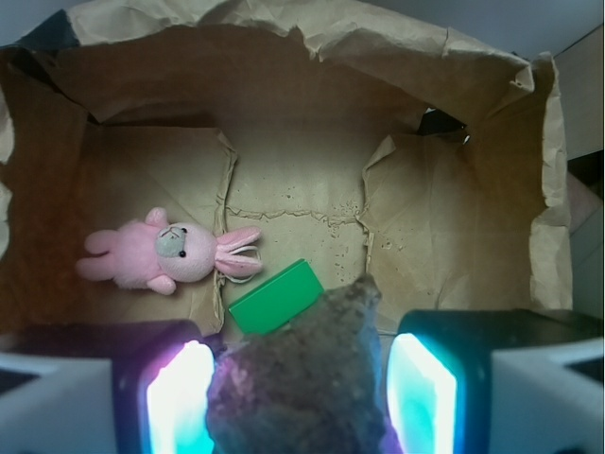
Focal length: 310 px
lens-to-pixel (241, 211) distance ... 227 mm
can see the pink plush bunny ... yes
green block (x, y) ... (275, 295)
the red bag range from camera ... not visible
